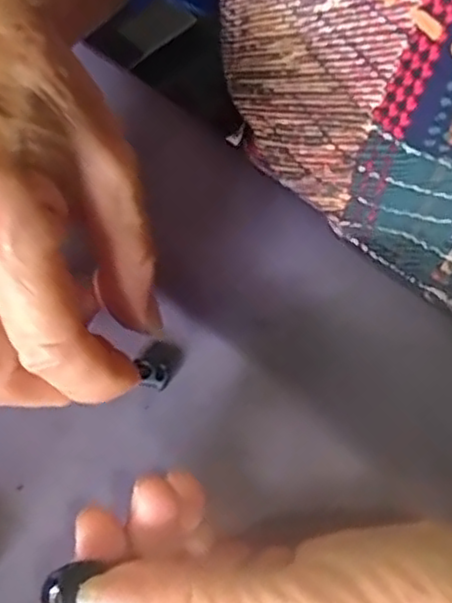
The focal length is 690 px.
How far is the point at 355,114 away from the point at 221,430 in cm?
11.7

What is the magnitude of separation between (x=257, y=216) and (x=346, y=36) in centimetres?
8.3

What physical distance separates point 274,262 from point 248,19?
96 mm

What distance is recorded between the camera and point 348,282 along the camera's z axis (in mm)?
275

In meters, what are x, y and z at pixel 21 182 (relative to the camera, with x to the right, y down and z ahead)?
(-0.053, -0.031, 0.178)

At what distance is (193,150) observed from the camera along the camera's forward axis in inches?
11.97

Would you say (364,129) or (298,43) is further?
(298,43)

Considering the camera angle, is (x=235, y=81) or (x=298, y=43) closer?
(x=298, y=43)

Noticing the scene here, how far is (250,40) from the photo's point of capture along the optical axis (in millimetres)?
281

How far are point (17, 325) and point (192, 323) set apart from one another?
84mm

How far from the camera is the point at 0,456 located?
0.236 metres

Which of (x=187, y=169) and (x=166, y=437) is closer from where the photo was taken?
(x=166, y=437)

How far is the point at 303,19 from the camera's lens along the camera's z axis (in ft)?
0.824

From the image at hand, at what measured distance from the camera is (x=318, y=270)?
279mm

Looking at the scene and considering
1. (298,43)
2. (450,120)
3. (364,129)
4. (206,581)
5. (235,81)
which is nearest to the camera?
(206,581)

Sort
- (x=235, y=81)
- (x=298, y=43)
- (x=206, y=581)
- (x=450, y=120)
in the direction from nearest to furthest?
(x=206, y=581)
(x=450, y=120)
(x=298, y=43)
(x=235, y=81)

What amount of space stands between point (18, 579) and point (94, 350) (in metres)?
0.084

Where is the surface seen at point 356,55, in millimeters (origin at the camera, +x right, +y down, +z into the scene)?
(42, -80, 229)

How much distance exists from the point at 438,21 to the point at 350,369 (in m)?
0.124

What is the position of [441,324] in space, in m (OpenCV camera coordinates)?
(0.081, 0.009, 0.264)

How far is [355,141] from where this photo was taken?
9.16 inches

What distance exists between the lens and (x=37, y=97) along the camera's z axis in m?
0.192

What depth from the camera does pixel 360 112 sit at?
0.751ft
